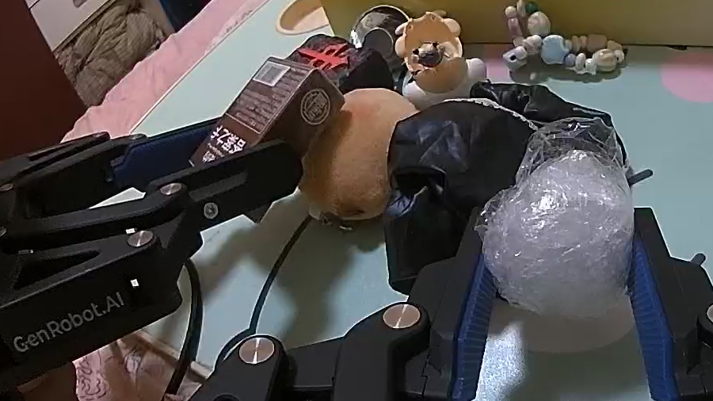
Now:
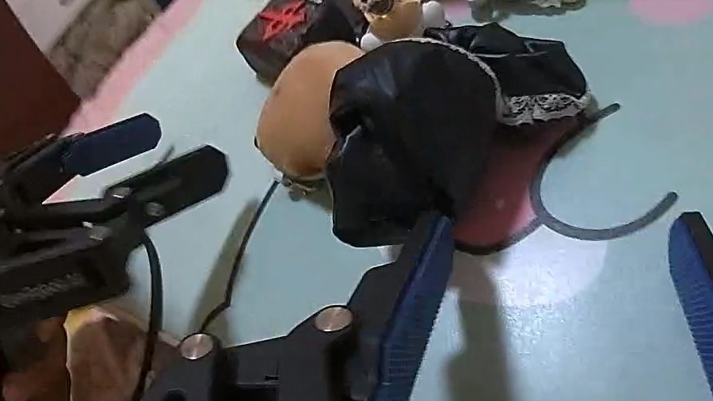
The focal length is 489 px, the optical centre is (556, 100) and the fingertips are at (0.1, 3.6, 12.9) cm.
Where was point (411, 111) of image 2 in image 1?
[477, 175]
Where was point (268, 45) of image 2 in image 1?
[309, 82]
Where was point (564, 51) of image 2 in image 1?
[609, 121]
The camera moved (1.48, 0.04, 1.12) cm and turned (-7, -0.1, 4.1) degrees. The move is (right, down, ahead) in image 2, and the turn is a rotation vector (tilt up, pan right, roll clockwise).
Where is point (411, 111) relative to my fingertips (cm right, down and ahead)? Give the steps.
Match in image 1: (477, 175)
Lens distortion: small
Corrected for the turn = (477, 175) rotated by (7, 0.1, -4.1) degrees = (482, 120)
Parallax in x = 482 − 411 = 71 px
Pixels from centre = 482 − 556 = -74 px
Depth = (focal length × move right − pixels from centre × move ahead) / parallax = (489 × 1.48 − (-74) × 1.12) / 71 = (723.72 − (-82.88)) / 71 = 806.6 / 71 = 11.4 cm
Right of the camera = (x − centre x) × depth / focal length = (411 − 556) × 11.4 / 489 = -3.4 cm
Down from the camera = (y − centre y) × depth / focal length = (111 − 100) × 11.4 / 489 = 0.3 cm
Offset = (right, down, depth) − fingertips = (-3.4, 0.3, 11.4) − (0.1, 3.6, 12.9) = (-3.5, -3.3, -1.5) cm
Between the fingers? no
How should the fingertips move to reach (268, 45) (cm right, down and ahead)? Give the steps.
Match in image 1: (309, 82)
Lens distortion: too large to triangulate
Estimated depth ≈ 19.0 cm
Right of the camera ≈ -12.9 cm
Down from the camera ≈ -2.5 cm
Offset = (right, down, depth) − fingertips = (-12.9, -2.5, 19.0) − (0.1, 3.6, 12.9) = (-13.0, -6.1, 6.1) cm
Between the fingers? no
